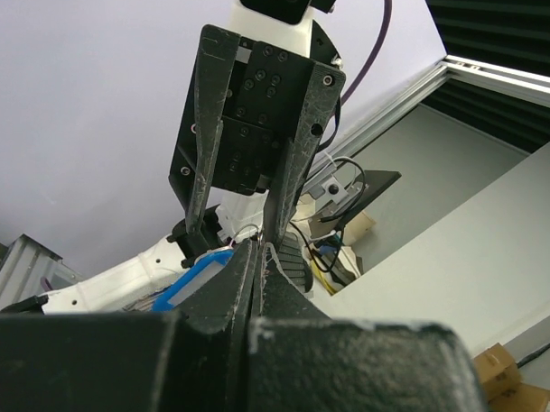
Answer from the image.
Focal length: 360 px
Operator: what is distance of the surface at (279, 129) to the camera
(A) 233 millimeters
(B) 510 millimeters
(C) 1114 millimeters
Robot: A
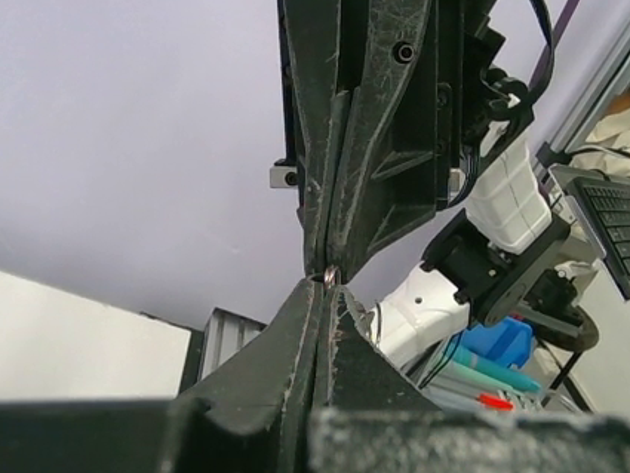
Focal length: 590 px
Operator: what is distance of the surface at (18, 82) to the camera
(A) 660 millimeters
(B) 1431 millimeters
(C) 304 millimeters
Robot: A
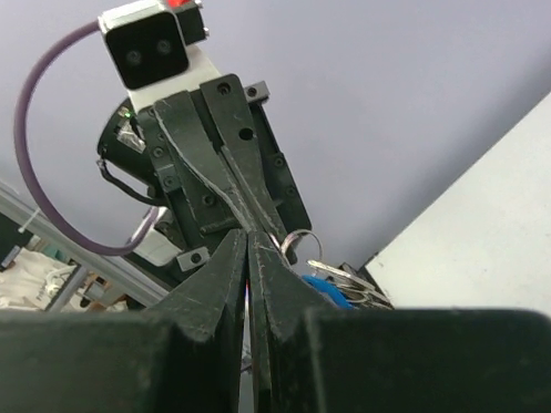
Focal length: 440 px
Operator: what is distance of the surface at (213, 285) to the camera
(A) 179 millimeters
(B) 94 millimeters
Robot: B
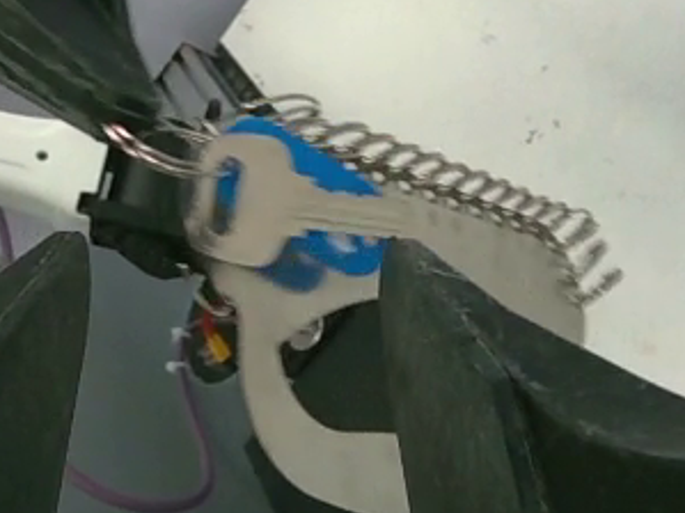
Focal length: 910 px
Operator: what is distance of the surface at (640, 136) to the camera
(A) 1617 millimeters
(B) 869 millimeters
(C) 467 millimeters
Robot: C
